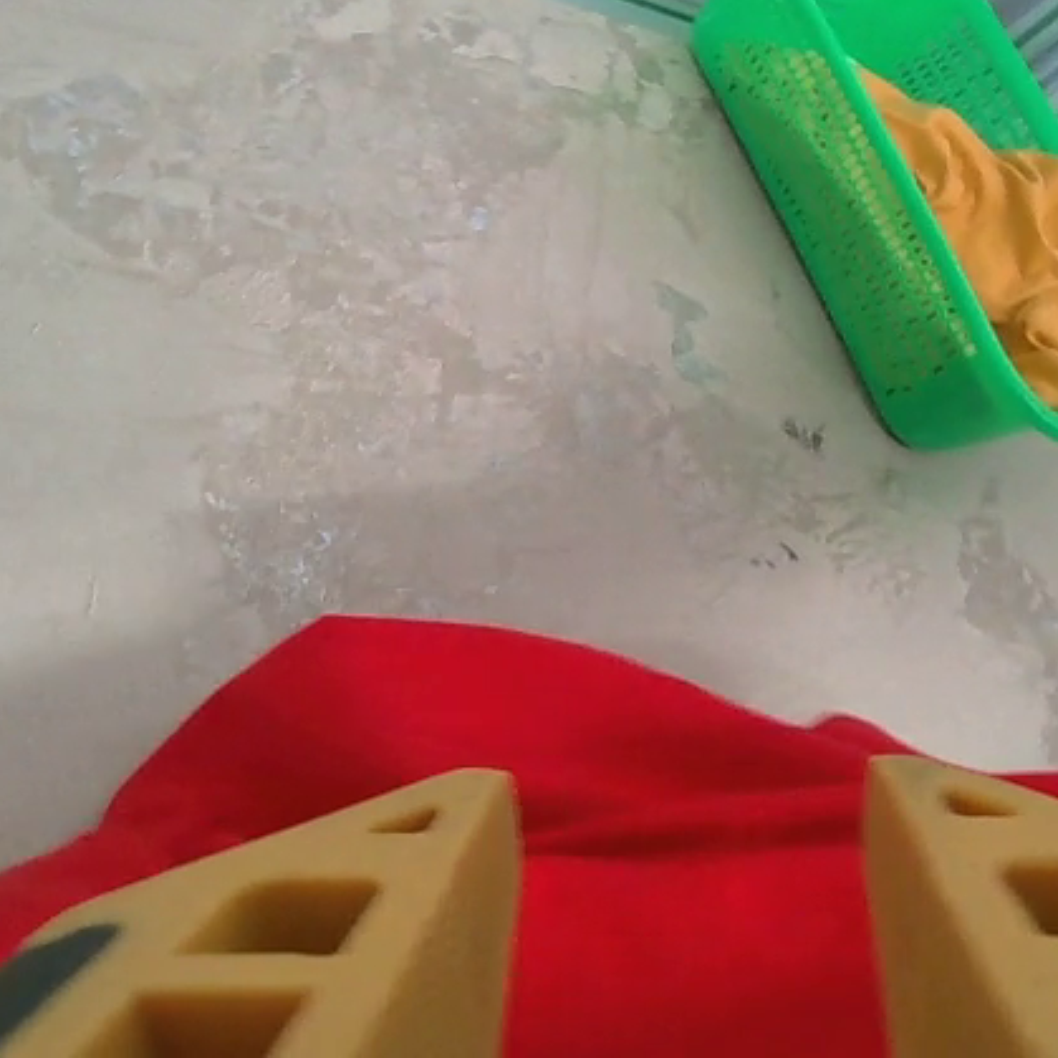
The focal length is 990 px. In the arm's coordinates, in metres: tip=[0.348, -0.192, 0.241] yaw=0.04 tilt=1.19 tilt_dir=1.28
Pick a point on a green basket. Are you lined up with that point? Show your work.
Green basket: pixel (945, 369)
Where the gripper would land if lowered vertically: (108, 998)
Error right in the picture ≈ 0.293 m
Error up in the picture ≈ 0.303 m
Picture right, in the arm's axes = (cos(yaw), sin(yaw)) = (cos(0.04), sin(0.04)) = (0.999, 0.040)
Picture up, in the arm's axes = (-sin(yaw), cos(yaw)) = (-0.040, 0.999)
Move = error right × picture right + error up × picture up = 0.293 × (0.999, 0.040) + 0.303 × (-0.040, 0.999) = (0.281, 0.314) m
Goal = tip + move = (0.348, -0.192) + (0.281, 0.314) = (0.629, 0.122) m
Distance to move = √(0.281² + 0.314²) = 0.421 m
Lined up (within 0.02 m)? 0.421 ≥ 0.02, so no
